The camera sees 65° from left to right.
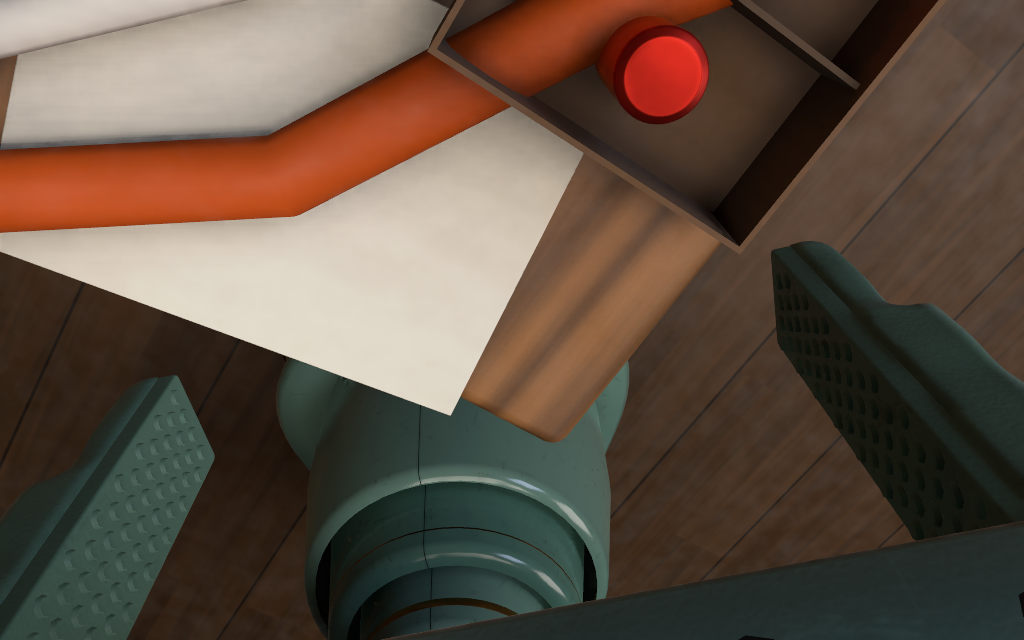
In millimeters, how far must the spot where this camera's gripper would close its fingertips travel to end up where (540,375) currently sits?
346

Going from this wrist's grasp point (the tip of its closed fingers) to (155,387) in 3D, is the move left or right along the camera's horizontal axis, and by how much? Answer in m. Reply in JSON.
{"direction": "left", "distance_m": 0.059}

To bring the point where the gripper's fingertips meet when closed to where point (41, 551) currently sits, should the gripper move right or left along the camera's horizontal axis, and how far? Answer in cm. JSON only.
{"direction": "left", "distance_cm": 5.7}

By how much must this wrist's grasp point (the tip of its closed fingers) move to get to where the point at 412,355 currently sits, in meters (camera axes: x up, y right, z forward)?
(-0.014, -0.053, 0.332)

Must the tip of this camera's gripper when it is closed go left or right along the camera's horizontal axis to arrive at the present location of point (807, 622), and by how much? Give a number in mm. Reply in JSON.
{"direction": "right", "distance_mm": 28}

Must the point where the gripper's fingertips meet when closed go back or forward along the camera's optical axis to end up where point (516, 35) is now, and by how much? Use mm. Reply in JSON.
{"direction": "forward", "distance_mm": 223}

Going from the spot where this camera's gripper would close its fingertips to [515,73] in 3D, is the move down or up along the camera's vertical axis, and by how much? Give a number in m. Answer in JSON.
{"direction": "up", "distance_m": 0.124}

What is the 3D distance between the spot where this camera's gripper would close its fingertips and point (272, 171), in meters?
0.282

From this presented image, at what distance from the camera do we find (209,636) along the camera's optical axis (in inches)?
61.69

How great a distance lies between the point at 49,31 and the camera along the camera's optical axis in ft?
1.216

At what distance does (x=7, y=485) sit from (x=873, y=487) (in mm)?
1526

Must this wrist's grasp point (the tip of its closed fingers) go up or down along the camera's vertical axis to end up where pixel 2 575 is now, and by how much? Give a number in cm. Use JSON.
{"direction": "down", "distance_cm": 2.6}

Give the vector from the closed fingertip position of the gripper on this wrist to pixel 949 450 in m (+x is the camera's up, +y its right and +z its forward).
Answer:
(-0.007, 0.055, -0.063)

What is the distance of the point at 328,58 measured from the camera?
1.334 feet

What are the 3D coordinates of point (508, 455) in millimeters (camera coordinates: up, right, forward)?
(-132, -3, 785)

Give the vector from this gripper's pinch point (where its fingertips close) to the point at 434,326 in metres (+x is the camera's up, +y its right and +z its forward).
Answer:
(0.003, -0.039, 0.324)

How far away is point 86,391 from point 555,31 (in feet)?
3.956

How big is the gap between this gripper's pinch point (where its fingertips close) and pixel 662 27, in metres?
0.239

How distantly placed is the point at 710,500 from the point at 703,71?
4.030 ft

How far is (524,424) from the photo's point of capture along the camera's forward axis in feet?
1.683
